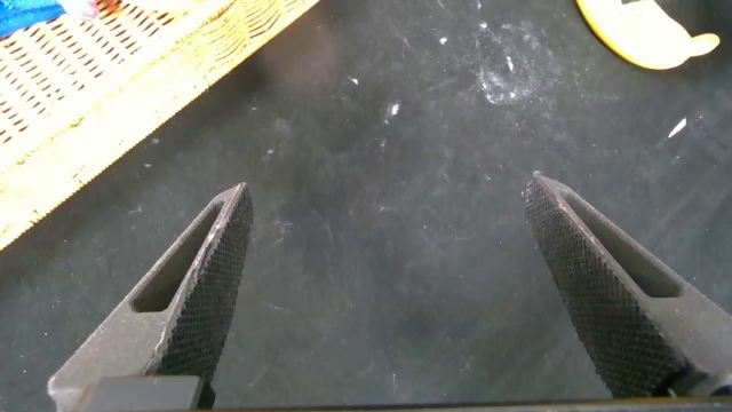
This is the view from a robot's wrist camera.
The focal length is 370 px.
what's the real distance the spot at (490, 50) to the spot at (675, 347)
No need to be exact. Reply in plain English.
Looks like 270 mm.

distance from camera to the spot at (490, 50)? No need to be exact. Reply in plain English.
That's 286 mm.

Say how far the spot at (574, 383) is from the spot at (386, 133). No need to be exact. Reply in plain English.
227 mm

